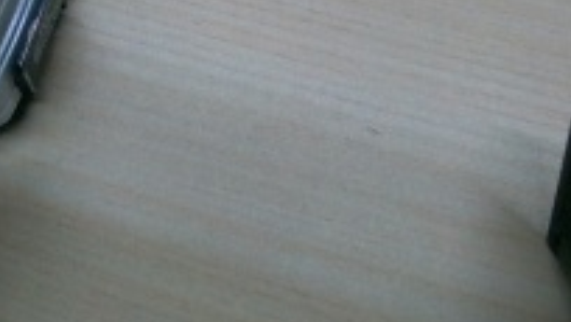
Can you tell how far the spot at pixel <127, 57> is from the camera? In inches, please. Use a full sentence. -> The spot at pixel <127, 57> sits 4.3 inches from the camera.
Compared to the spot at pixel <32, 320>, how much farther from the lens is the spot at pixel <524, 96>? In inches, please. Use a full sentence. -> Measured from the camera, the spot at pixel <524, 96> sits behind the spot at pixel <32, 320> by 1.0 inches.
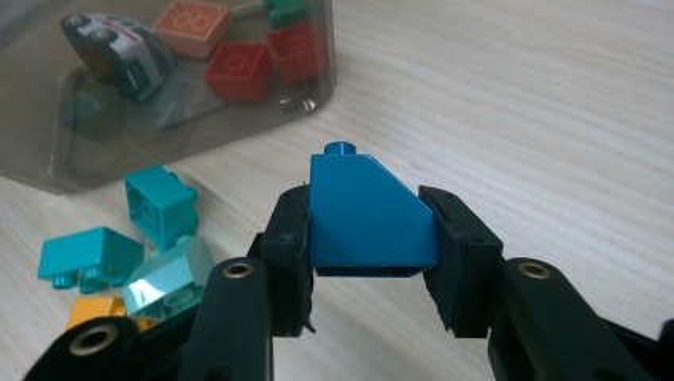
Can you tell how far the blue sloped brick at <369, 218> is from the camera? In inches, please. Use a full sentence. -> The blue sloped brick at <369, 218> sits 3.6 inches from the camera.
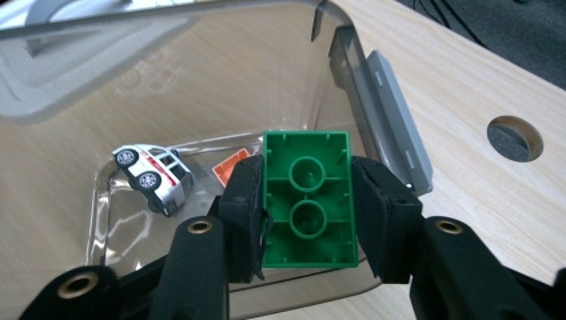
Can you tell how far the small toy car at <154, 176> is from the camera? In inches, please. Use a full sentence. -> The small toy car at <154, 176> sits 8.4 inches from the camera.
